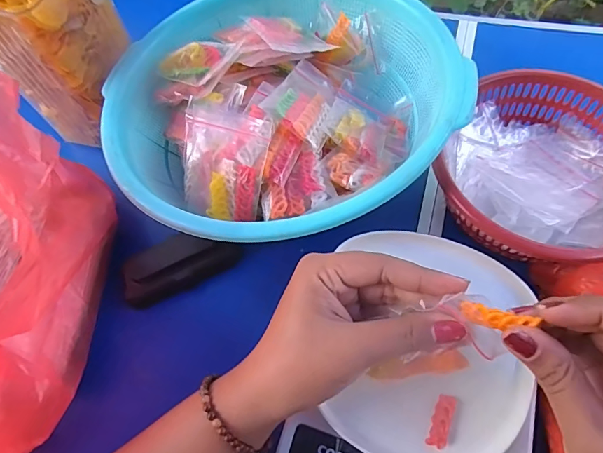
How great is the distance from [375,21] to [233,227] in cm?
26.8

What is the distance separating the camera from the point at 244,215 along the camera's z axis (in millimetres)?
333

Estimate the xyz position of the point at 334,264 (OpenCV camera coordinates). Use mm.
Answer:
(19, 21, 235)

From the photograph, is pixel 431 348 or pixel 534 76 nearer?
pixel 431 348

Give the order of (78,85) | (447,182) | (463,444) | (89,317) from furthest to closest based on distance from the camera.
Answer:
(78,85)
(89,317)
(447,182)
(463,444)

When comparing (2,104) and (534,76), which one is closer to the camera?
(2,104)

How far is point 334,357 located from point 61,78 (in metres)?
0.357

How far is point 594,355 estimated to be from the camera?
223mm

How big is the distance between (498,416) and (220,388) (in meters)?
0.177

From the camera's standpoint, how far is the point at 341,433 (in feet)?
0.894

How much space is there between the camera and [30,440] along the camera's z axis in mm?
291

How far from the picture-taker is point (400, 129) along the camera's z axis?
0.392 metres

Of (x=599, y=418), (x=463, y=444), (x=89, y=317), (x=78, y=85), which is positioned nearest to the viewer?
(x=599, y=418)

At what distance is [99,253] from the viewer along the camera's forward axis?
381 mm

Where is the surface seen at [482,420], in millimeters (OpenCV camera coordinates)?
(117, 125, 270)

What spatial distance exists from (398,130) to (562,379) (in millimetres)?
259

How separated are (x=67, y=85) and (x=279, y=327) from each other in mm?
323

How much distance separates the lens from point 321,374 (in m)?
0.225

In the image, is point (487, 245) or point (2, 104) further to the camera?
point (487, 245)

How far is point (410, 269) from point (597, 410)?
0.102m

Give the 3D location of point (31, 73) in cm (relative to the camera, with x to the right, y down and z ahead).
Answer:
(-25.4, -14.4, 39.1)

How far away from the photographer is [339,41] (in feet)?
1.348

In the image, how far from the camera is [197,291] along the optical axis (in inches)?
15.10
